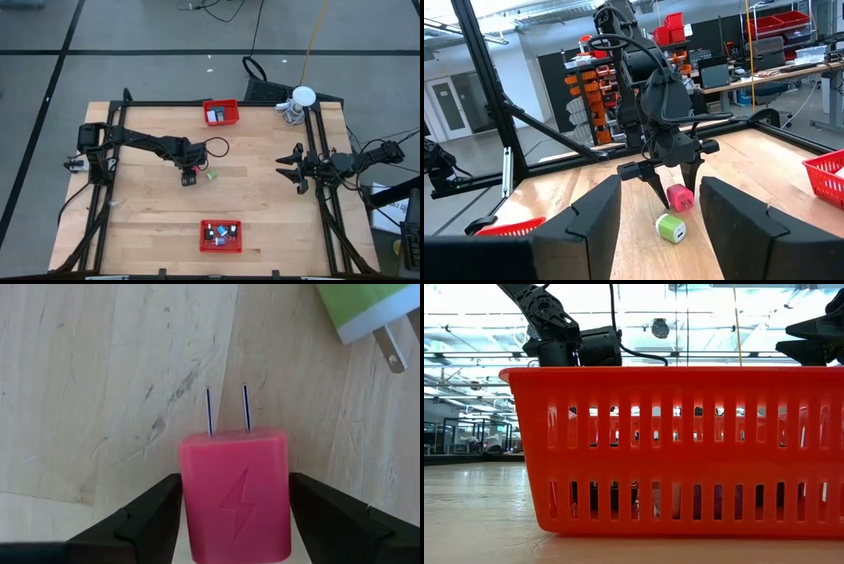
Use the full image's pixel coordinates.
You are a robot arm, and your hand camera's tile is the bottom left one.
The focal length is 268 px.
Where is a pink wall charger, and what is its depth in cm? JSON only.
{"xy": [236, 500], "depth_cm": 8.7}
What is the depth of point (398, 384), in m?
0.10
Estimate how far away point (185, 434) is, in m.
0.11
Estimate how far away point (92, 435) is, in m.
0.11
